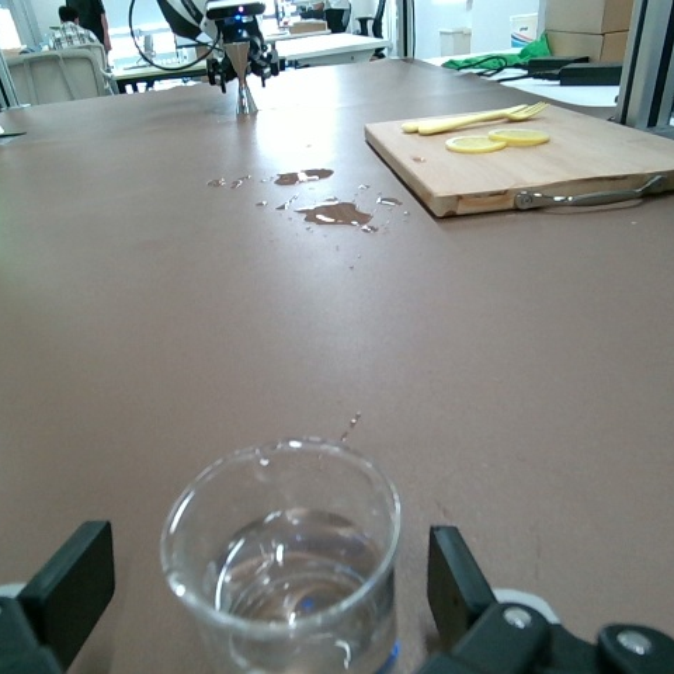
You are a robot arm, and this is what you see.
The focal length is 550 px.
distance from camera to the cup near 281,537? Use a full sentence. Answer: The camera is separated from the cup near 281,537 by 176 millimeters.
